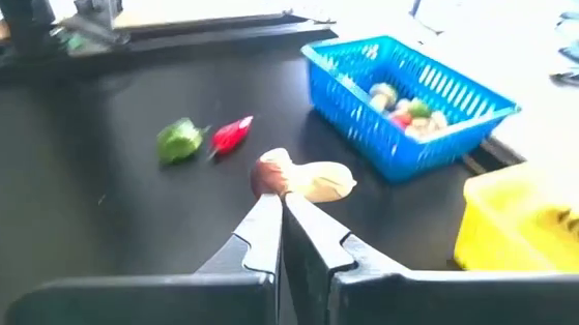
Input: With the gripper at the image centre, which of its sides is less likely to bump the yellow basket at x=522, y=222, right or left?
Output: Left.
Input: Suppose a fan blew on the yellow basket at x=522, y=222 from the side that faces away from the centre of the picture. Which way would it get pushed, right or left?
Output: Left.
